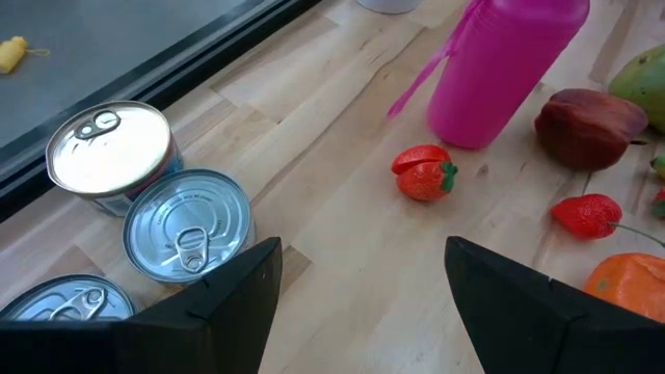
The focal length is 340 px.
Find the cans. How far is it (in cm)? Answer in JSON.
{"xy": [187, 225], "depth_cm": 23.1}
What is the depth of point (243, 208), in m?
0.238
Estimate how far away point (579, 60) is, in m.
0.396
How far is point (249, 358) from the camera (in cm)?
7.8
